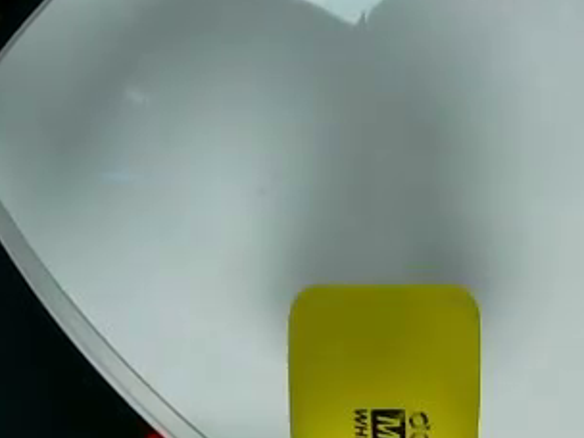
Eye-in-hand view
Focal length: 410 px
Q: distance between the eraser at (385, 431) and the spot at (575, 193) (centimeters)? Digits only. 18.1
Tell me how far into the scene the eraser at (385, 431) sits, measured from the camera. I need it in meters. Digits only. 0.088
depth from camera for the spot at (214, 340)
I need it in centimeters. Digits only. 19.9
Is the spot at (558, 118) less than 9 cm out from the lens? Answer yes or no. No
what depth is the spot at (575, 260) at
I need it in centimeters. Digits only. 17.8
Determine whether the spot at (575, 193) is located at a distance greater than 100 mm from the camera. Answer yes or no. Yes
